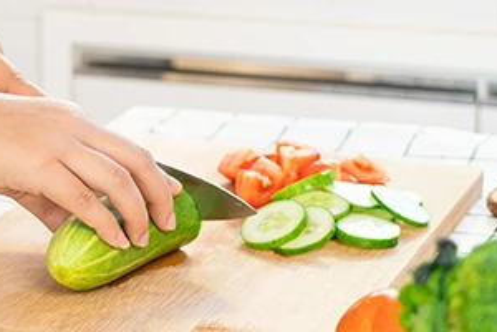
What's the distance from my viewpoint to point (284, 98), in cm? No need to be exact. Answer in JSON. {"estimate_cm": 244}
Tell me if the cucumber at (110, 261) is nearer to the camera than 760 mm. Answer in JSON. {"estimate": false}
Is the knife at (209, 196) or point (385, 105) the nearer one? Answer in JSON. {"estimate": "knife at (209, 196)"}
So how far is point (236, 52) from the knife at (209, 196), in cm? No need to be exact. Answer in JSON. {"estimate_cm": 95}
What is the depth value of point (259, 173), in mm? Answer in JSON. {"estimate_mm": 1596}
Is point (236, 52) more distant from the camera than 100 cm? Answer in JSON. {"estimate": true}
